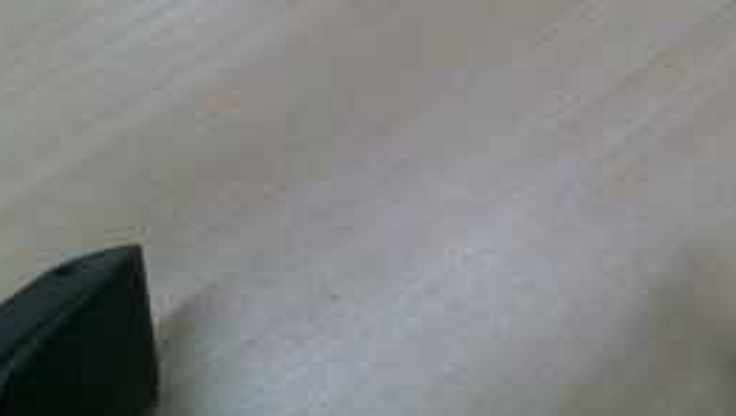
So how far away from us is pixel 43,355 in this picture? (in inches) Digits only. 2.5
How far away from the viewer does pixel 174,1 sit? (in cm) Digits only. 14.1
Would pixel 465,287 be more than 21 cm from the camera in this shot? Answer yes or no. No.
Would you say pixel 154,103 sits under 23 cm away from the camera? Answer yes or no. Yes.
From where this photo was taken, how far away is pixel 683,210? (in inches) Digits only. 4.5
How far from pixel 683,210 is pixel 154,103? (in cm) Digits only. 10.7
